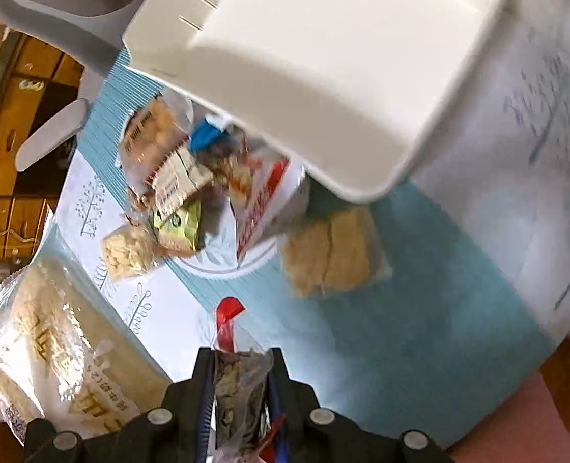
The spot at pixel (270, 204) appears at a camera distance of 0.20 metres.
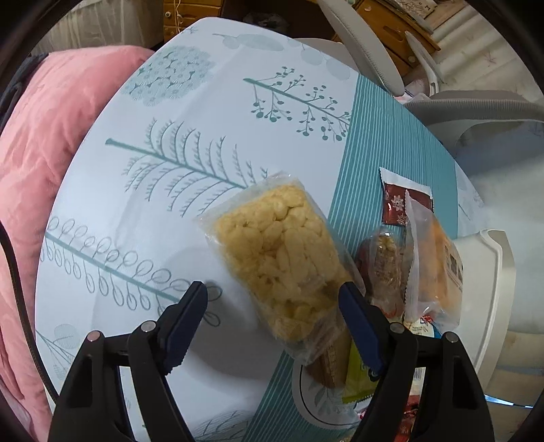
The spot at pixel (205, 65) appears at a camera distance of 0.14 metres.
